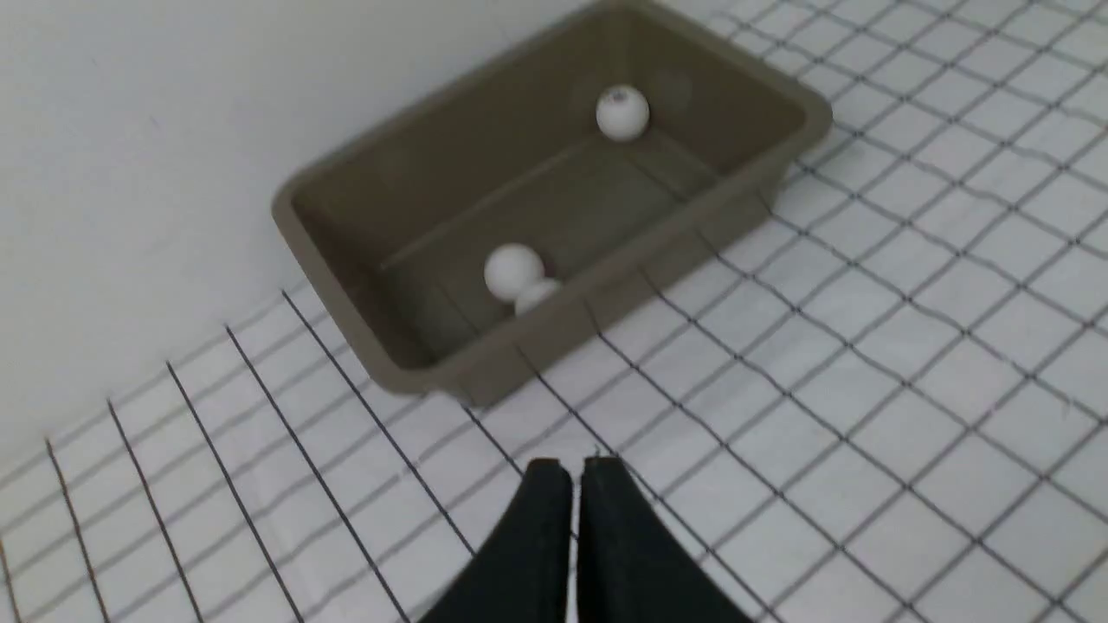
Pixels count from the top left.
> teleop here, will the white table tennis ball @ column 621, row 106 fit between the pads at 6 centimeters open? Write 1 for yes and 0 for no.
1
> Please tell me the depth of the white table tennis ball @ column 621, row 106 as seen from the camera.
58.7 centimeters
